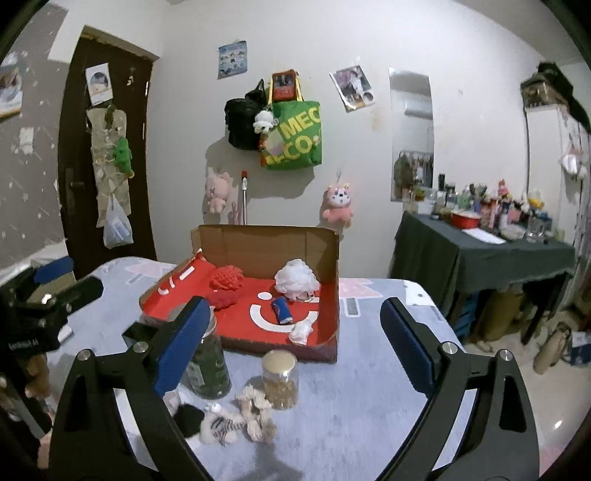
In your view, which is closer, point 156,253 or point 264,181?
point 264,181

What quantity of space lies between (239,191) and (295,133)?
0.545m

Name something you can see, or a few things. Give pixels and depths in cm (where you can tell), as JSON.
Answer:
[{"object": "white cloth scrap", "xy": [301, 332], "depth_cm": 35.0}, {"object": "blue roll", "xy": [282, 310], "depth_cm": 41.7}, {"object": "dark-clothed side table", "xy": [480, 259], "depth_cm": 66.5}, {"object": "small striped plush", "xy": [218, 426], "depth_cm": 18.7}, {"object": "silver lid", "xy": [211, 323]}, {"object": "cardboard box", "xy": [259, 244], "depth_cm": 55.0}]

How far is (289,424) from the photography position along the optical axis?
0.670 ft

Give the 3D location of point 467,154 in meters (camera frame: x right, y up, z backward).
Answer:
(1.182, 0.553, -1.141)

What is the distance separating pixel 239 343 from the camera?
0.313m

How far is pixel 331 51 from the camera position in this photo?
1.085m

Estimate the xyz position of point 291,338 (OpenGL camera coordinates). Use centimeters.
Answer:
(-0.4, -16.4, -34.2)

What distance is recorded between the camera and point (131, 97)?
1107mm

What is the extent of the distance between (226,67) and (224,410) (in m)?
1.709

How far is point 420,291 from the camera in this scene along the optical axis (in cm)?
49.0

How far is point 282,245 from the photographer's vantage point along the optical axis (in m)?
0.541

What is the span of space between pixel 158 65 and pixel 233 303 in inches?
76.50

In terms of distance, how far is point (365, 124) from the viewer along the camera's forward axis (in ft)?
3.971

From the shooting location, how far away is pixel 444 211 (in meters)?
1.072

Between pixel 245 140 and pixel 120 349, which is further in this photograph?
pixel 245 140

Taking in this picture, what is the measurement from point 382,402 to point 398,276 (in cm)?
121.3
